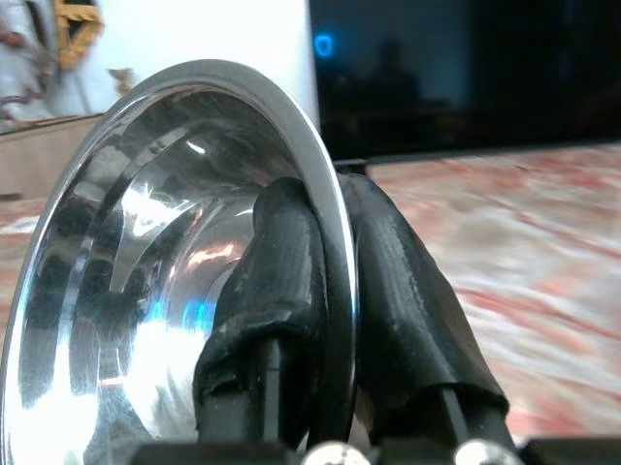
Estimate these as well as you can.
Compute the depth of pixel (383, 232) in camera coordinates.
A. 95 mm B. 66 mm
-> B
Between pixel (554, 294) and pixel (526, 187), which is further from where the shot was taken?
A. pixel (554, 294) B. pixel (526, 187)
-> B
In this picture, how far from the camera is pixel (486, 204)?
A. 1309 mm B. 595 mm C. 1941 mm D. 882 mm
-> B
